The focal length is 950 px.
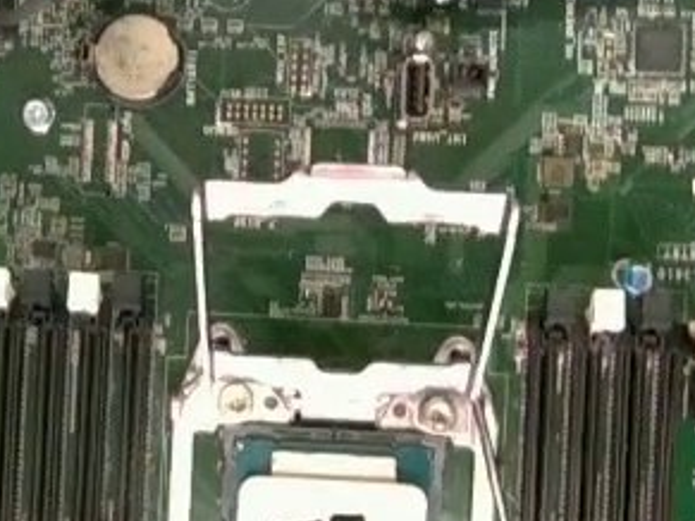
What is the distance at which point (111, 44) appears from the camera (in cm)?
21.4

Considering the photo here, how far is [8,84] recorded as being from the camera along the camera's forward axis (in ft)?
0.72

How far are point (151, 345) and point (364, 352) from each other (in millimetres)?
50

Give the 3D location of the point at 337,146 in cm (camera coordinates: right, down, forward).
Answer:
(-0.2, -2.7, 22.3)

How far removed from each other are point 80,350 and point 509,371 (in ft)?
0.33

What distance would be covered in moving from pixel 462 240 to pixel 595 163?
0.04 metres

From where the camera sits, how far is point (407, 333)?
0.23m

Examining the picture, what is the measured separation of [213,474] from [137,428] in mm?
21

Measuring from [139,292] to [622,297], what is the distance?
0.10 meters

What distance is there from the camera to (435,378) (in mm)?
219

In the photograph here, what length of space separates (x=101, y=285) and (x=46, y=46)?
5.9cm

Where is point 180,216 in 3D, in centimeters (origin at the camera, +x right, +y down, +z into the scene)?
(-4.0, -1.1, 22.3)

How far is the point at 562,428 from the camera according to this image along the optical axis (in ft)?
0.74

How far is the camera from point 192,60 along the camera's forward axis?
8.70 inches

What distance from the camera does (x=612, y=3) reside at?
22.5 cm

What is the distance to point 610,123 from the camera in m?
0.23

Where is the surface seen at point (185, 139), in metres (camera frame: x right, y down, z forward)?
(-0.039, -0.029, 0.222)

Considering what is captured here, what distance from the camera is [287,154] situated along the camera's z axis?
223mm
